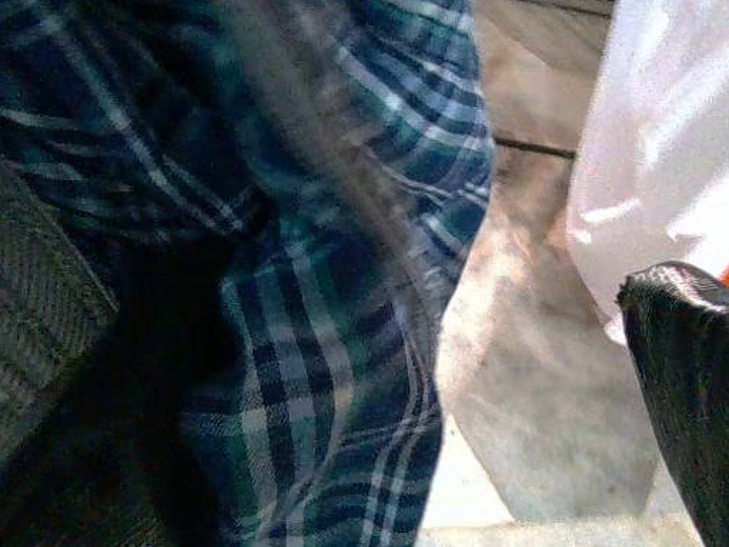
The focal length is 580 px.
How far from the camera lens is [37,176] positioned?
0.08 metres

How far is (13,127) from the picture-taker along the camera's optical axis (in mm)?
73

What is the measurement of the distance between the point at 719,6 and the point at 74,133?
2.034ft

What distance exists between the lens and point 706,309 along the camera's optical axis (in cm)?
7.4

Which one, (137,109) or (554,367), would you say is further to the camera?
(554,367)

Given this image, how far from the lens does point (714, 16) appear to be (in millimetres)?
525

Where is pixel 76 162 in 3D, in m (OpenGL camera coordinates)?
(-0.037, 0.014, -0.077)

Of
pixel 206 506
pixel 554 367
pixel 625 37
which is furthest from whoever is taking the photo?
pixel 554 367

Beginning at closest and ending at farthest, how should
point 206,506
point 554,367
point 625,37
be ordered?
point 206,506, point 625,37, point 554,367

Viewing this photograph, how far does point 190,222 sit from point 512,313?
0.82 metres

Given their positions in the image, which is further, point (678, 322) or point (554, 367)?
point (554, 367)

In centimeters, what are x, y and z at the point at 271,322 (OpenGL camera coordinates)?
(-1.2, -0.6, -7.4)

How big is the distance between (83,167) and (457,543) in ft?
2.34

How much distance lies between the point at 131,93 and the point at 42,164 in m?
0.01

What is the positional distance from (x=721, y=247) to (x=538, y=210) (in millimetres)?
409

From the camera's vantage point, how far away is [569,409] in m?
0.79

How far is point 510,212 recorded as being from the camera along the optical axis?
0.97 meters

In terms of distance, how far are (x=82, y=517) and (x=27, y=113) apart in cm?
4.7

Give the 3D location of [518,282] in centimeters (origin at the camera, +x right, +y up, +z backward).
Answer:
(24.0, -1.3, -89.1)

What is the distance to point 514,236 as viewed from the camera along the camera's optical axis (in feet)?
3.08

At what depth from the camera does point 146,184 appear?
0.08 m

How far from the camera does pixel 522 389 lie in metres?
0.80

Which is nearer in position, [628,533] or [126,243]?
[126,243]
